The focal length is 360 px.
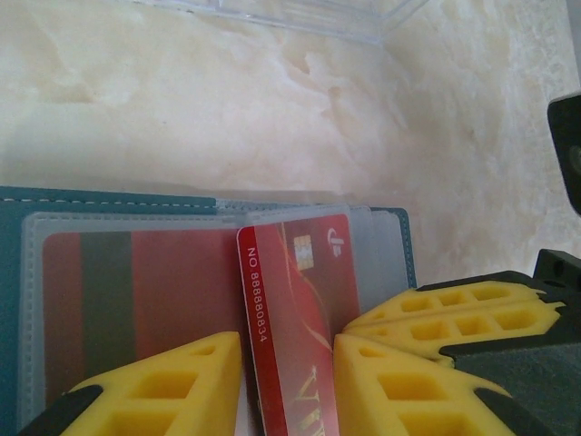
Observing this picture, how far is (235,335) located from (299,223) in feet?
0.144

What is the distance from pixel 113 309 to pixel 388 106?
0.510 feet

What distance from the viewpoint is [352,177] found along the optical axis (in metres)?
0.156

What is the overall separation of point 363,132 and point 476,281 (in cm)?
8.0

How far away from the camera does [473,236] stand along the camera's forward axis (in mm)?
223

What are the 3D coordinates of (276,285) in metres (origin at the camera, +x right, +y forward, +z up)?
(-0.002, 0.107, -0.019)

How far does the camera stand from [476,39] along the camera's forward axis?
0.878ft

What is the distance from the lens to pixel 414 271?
0.175 metres

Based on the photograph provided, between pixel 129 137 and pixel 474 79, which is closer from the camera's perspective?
pixel 129 137

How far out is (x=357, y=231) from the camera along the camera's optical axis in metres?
0.144

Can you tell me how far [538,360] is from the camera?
0.280 feet

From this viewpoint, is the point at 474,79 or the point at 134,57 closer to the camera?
the point at 134,57

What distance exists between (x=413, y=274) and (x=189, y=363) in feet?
0.426

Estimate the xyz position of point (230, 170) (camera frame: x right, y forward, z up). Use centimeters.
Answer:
(-1.8, 11.7, 1.7)

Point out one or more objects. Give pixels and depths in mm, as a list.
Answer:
- red card (295, 282): 113 mm

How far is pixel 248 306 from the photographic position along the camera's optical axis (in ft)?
0.341

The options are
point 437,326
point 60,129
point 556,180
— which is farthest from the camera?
point 556,180

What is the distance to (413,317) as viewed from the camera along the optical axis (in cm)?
11.6
